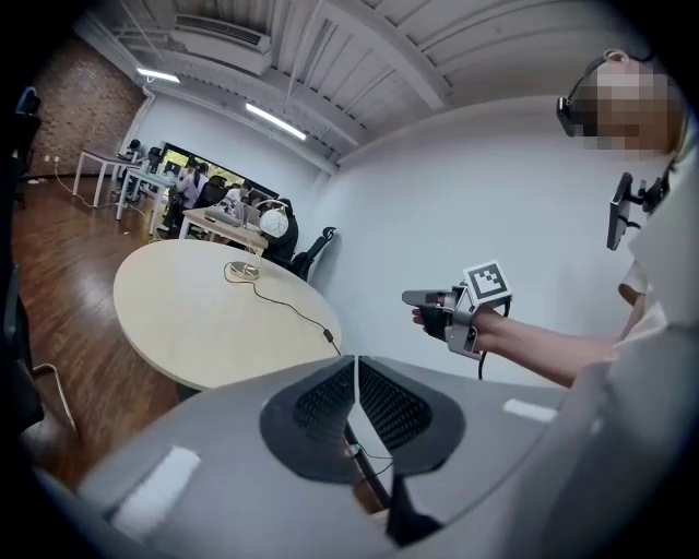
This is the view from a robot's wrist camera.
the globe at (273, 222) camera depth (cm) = 66.6
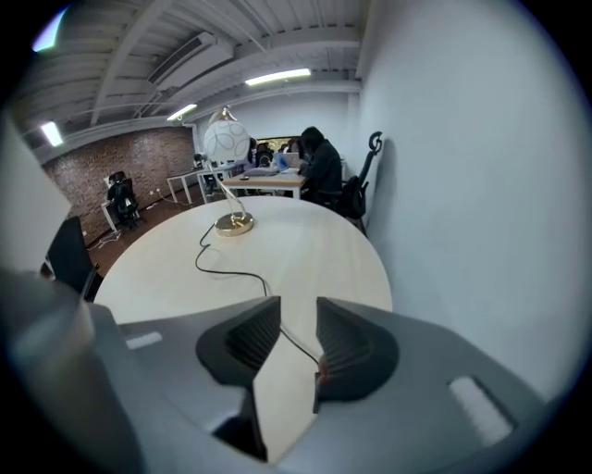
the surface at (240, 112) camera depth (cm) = 315.2
